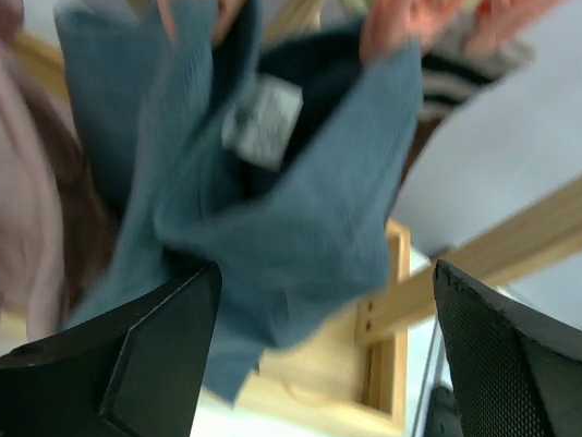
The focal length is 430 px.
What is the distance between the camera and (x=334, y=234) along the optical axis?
0.12 metres

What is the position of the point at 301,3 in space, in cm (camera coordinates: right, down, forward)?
(0.9, -18.5, 36.4)

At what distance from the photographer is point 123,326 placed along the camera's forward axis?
0.09m

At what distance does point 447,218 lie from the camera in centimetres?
57.0

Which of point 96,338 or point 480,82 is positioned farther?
point 480,82

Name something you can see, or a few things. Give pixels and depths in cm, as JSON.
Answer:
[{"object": "dusty-pink garment", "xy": [9, 172], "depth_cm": 15.5}, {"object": "big teal cloth", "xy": [292, 204], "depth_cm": 11.5}]

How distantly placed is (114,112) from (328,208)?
87 mm

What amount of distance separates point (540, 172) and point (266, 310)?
0.42m

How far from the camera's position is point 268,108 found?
5.51 inches

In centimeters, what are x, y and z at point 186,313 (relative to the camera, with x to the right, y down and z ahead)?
(-2.8, 2.6, 11.8)

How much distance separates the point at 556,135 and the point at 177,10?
465 millimetres

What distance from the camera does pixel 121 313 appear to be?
100 mm

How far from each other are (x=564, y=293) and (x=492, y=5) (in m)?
0.57

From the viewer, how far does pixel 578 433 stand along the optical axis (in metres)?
0.06

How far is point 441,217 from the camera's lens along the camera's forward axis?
0.57 m

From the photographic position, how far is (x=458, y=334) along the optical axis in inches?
4.61

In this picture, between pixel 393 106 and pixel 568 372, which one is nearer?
pixel 568 372
